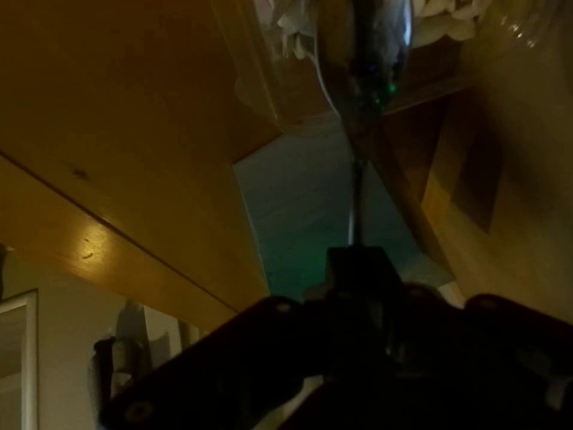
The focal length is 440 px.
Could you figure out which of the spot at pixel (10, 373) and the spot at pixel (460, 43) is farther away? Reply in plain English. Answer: The spot at pixel (10, 373) sits farther back.
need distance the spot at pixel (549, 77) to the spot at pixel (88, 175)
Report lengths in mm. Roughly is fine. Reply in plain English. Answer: I get 300 mm.
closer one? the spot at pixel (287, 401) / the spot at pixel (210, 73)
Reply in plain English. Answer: Going with the spot at pixel (287, 401).
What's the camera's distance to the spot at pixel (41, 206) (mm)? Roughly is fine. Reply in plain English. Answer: Estimated at 339 mm.
